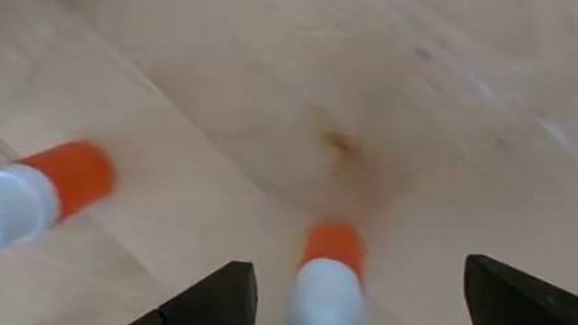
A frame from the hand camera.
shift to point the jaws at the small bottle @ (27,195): Left by 78 mm; up by 21 mm
